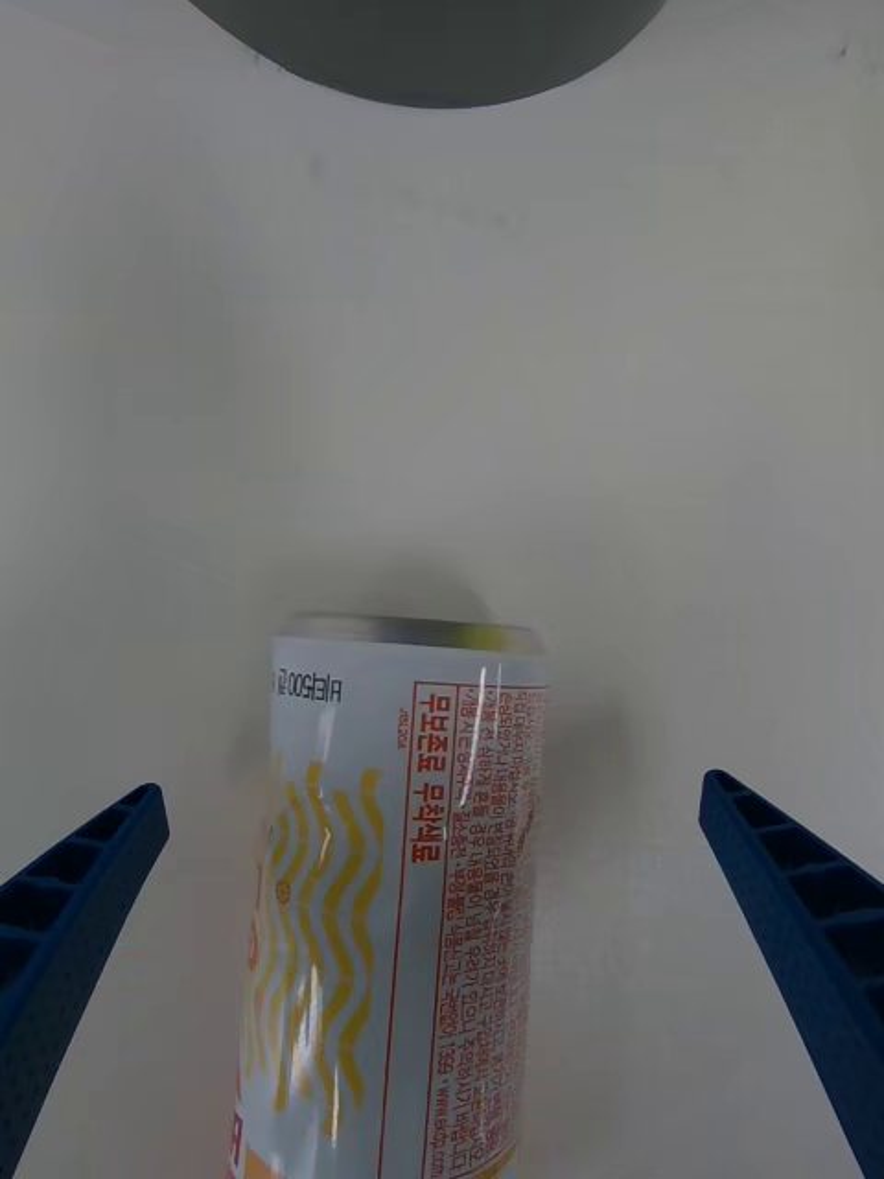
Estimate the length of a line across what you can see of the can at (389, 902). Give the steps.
Physical size ≈ 4.7 cm
Edges: (256, 892), (531, 914)
Apparent size = √((531 − 256)² + (914 − 892)²) = 276 px
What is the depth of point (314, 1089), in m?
0.11
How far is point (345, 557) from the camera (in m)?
0.16
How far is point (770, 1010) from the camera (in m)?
0.17
